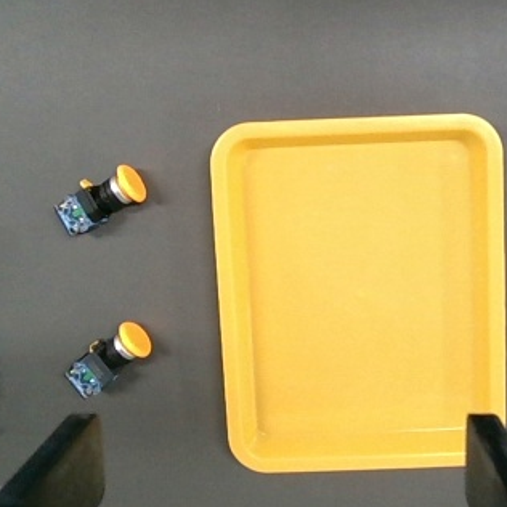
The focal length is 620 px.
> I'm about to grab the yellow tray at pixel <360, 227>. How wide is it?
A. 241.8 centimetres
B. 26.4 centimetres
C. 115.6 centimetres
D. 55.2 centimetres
B
